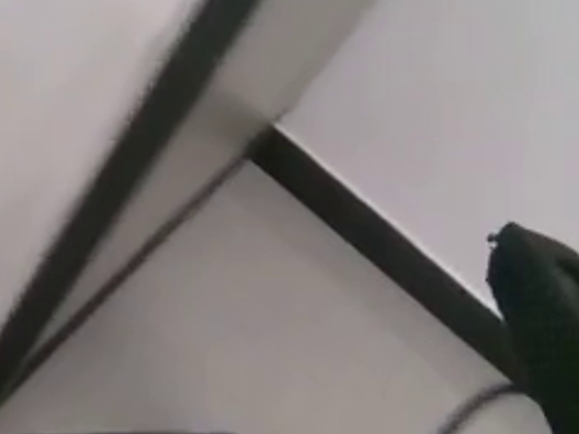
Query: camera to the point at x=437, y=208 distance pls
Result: 1168 mm
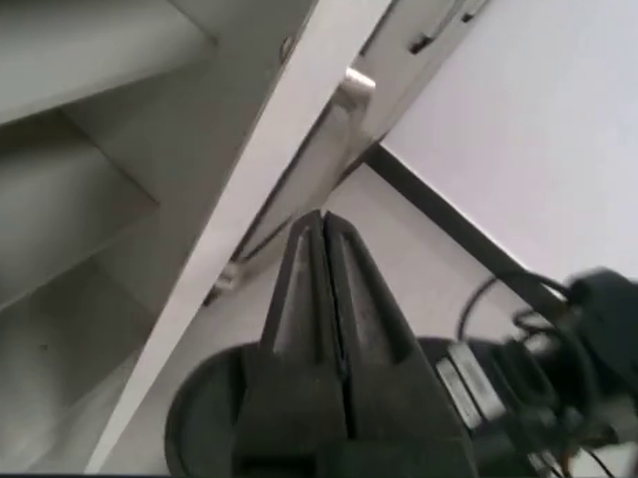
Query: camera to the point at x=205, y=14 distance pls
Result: 341 mm
